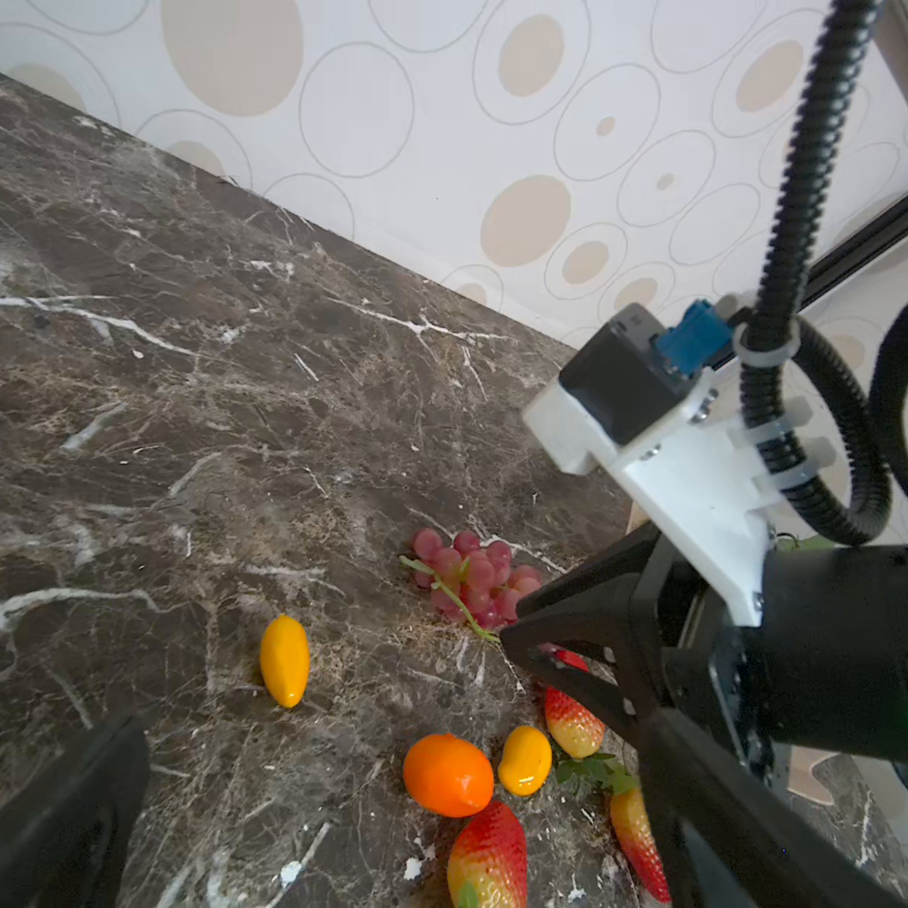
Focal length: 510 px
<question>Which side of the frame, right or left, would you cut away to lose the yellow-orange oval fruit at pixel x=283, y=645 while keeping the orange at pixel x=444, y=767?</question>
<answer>left</answer>
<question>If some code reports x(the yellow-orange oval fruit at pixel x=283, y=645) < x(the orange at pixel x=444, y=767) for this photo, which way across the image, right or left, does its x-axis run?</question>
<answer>right</answer>
